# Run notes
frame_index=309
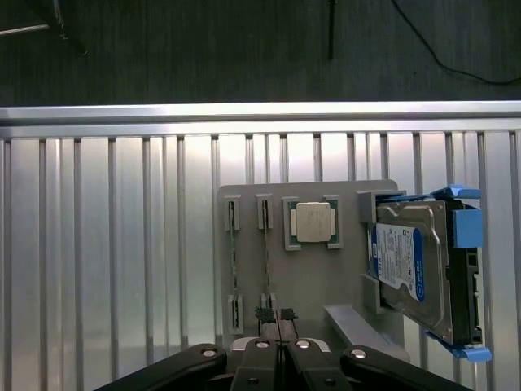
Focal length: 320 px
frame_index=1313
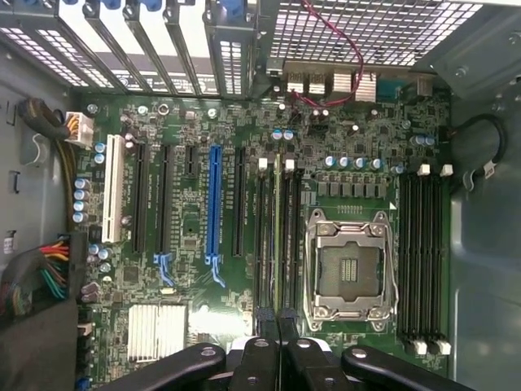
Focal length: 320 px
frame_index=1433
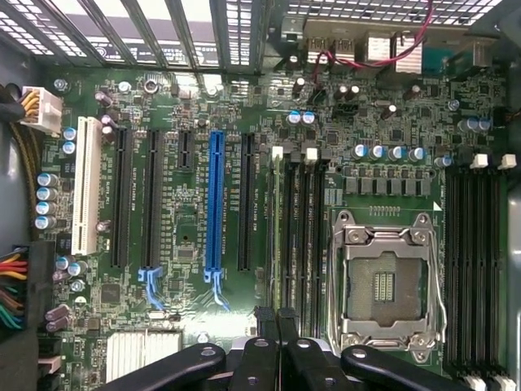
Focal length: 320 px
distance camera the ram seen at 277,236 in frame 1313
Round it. Measured from the camera, the ram seen at 277,236 in frame 1313 is 0.27 m away.
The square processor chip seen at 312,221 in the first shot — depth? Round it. The square processor chip seen at 312,221 in the first shot lies at roughly 0.35 m from the camera.
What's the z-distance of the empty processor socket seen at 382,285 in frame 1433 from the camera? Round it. The photo places the empty processor socket seen at 382,285 in frame 1433 at a depth of 0.22 m.
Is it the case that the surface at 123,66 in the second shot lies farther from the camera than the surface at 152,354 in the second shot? no
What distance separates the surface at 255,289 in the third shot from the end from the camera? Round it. The z-distance from the camera to the surface at 255,289 in the third shot from the end is 0.36 m.
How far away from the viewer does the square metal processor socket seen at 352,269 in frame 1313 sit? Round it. The square metal processor socket seen at 352,269 in frame 1313 is at a depth of 0.27 m.
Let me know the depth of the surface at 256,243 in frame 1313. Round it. The surface at 256,243 in frame 1313 sits 0.27 m from the camera.
